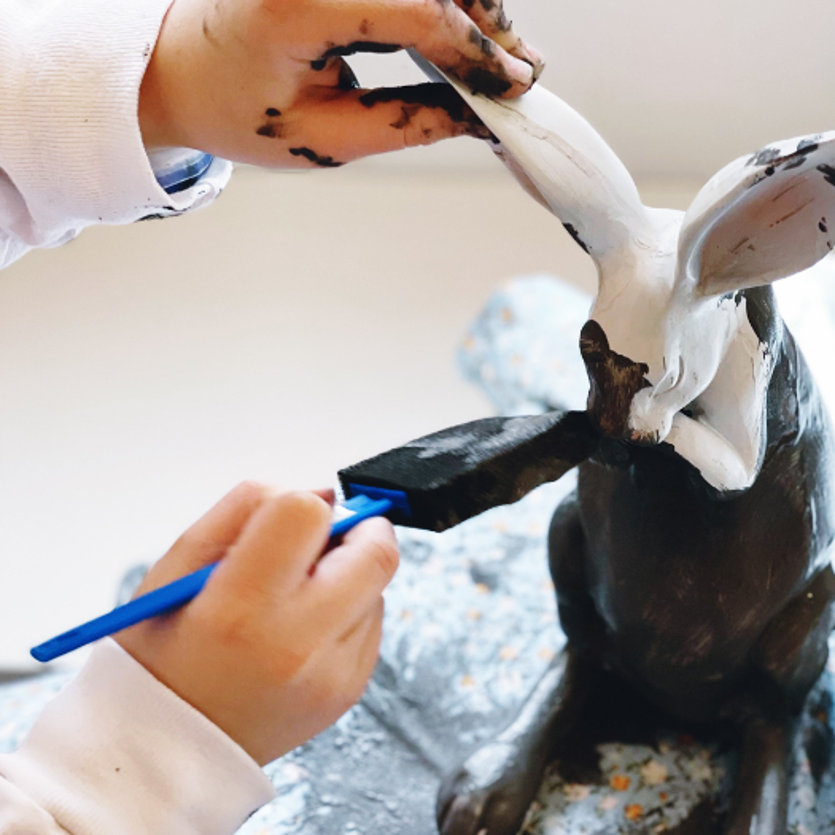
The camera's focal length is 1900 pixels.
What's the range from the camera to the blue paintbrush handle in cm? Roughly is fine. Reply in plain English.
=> That's 53 cm.
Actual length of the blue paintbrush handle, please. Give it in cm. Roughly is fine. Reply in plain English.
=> I'd say 11 cm.
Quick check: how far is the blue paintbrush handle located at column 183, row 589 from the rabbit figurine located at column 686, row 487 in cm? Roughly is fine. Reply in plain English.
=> Looks like 17 cm.
